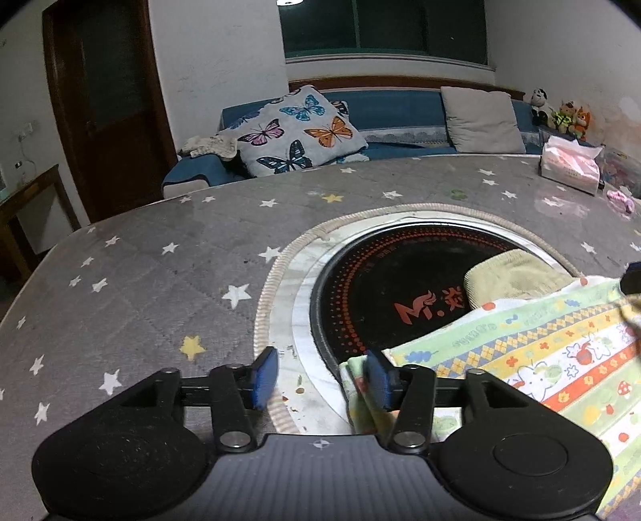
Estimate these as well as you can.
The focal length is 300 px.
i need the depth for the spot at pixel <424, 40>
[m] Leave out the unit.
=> 1.954
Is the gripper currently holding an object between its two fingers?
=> No, there is no object held between the fingers.
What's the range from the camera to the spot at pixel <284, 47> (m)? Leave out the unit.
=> 1.862
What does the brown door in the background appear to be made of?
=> The door appears to be made of wood.
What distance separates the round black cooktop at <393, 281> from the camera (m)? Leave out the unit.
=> 0.246
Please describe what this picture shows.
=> A black two-fingered gripper is held in front of a large round surface with a grey star-patterned cover, a black circular panel at its centre and a colourful cloth on the right, with a blue cushioned seat and pillows behind it.
